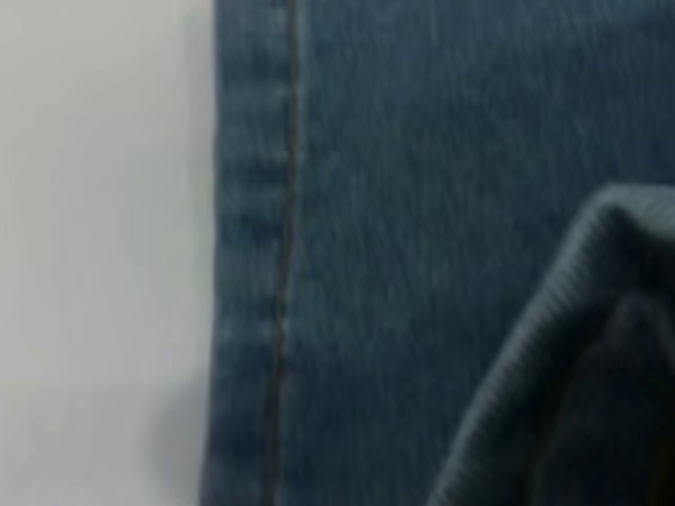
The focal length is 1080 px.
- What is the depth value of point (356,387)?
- roughly 19.8 centimeters
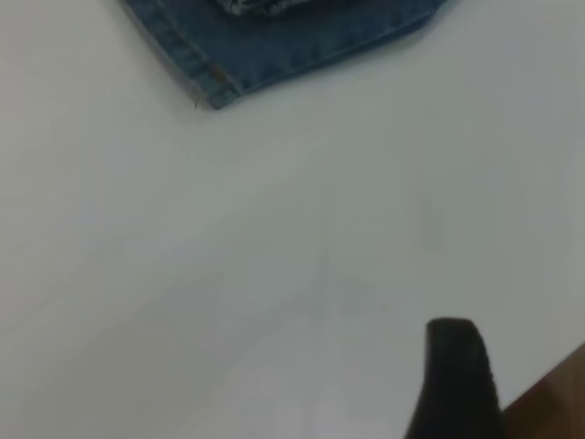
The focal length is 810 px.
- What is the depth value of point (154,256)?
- roughly 43.6 centimeters
